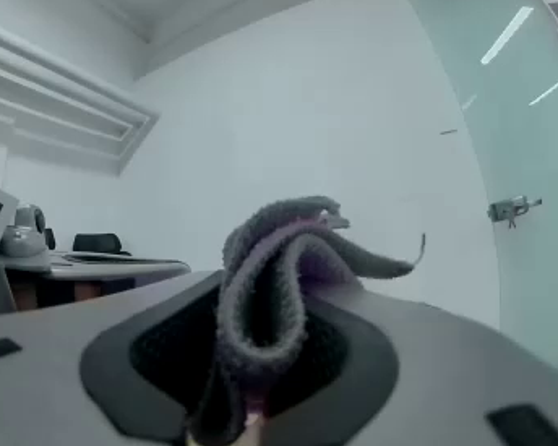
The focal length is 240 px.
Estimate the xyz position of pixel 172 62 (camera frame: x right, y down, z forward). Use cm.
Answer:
(-87.9, -131.1, 161.7)

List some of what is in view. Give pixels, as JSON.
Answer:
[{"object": "cloth", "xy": [276, 273]}]

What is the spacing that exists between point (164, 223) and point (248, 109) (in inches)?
38.29

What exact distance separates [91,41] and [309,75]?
1887mm

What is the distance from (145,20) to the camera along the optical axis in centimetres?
174.2

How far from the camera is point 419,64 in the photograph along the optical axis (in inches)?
41.40

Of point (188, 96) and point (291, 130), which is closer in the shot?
point (291, 130)

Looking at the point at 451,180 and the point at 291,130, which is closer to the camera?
the point at 451,180

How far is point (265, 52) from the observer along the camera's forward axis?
1339mm

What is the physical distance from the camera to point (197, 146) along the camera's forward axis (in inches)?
59.90

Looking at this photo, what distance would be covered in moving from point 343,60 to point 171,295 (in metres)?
1.504

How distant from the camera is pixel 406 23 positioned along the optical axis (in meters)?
1.042

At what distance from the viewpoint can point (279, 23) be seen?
4.260 feet

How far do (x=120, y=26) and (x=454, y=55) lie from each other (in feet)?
9.074

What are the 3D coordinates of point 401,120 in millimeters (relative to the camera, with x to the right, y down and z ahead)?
(632, -478, 1117)

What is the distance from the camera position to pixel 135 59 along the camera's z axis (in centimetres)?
175.6

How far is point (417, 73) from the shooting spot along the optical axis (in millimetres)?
1062
